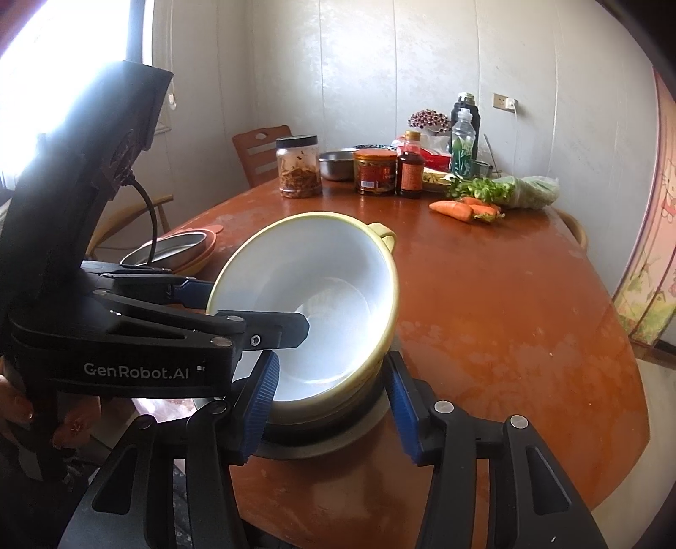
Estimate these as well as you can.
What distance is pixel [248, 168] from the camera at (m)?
About 1.114 m
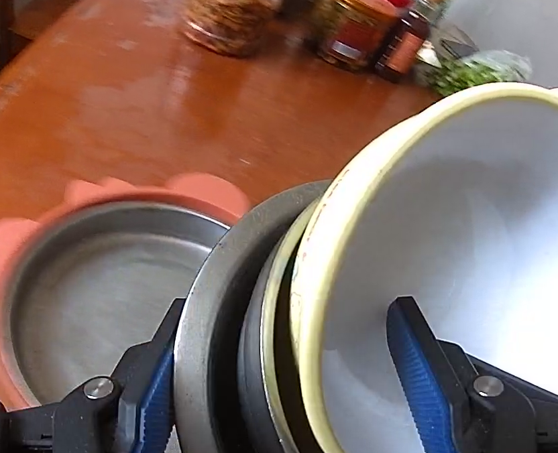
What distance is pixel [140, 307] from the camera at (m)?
About 0.196 m
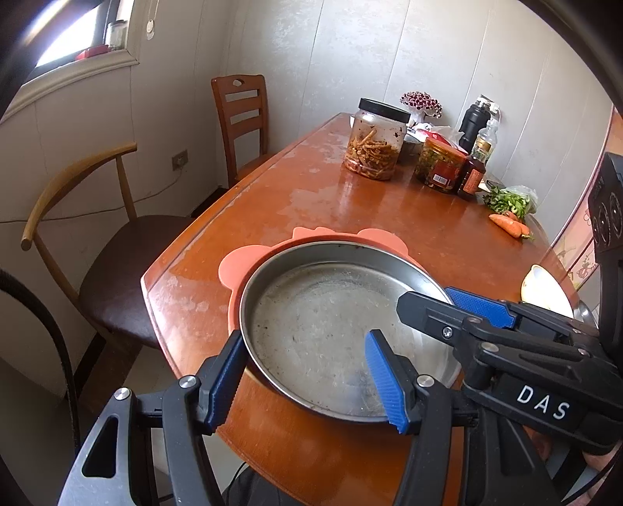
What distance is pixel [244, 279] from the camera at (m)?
About 0.143 m
